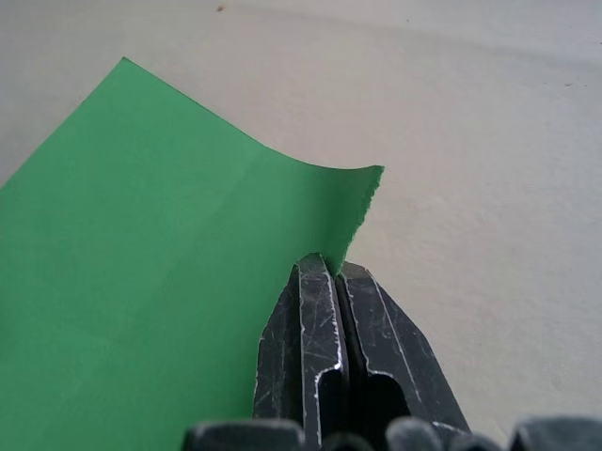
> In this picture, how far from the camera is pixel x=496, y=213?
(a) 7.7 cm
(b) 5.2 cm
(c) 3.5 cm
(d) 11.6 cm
d
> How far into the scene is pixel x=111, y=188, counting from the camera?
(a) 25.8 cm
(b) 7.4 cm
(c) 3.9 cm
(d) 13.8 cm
d
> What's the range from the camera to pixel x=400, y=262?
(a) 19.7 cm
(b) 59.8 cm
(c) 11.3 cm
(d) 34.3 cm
c
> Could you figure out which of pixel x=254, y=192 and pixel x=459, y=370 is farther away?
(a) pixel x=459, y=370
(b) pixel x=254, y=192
b
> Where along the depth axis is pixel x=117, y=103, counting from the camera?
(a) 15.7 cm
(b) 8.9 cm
a
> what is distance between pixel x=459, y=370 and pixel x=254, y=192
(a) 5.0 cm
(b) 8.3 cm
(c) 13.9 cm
b
